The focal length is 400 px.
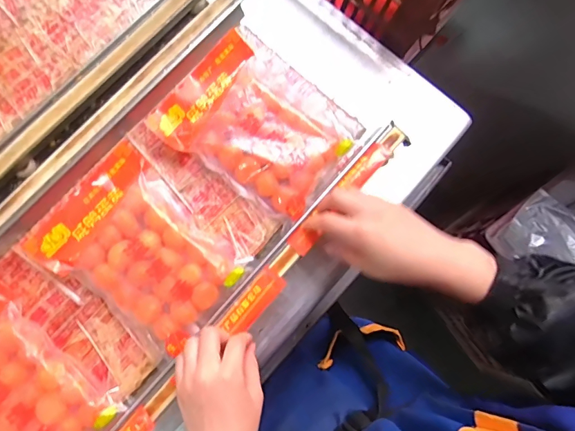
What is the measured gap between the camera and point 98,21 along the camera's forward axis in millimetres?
458

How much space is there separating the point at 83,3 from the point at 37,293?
34.4 centimetres

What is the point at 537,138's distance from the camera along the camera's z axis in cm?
120.9

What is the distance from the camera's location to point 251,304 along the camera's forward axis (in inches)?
16.17

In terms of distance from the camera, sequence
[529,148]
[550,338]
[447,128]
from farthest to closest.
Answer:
[529,148] → [447,128] → [550,338]

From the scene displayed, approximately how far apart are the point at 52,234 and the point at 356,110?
0.408 metres

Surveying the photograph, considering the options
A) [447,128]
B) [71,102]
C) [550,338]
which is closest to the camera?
[550,338]

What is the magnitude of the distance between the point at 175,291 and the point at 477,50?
3.373ft

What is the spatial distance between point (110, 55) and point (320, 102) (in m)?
0.246

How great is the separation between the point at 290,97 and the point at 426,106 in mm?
178

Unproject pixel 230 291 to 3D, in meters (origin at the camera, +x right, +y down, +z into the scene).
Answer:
(-0.060, 0.079, 0.415)

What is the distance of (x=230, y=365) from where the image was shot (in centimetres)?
35.0

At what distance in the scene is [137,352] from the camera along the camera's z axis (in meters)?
0.405

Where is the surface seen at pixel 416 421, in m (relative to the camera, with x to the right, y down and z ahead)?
(0.104, 0.168, 0.339)

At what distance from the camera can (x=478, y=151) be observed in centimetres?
141.4

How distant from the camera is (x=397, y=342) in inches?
22.02

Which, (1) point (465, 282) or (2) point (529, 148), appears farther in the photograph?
(2) point (529, 148)

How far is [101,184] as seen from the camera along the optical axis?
1.357 ft

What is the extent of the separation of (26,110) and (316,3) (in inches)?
14.83

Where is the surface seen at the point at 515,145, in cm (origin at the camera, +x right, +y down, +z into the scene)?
(68.3, -21.2, 128.4)

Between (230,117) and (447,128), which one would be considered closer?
(230,117)

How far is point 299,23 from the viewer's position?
54.5cm

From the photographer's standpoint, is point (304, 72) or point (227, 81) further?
point (304, 72)
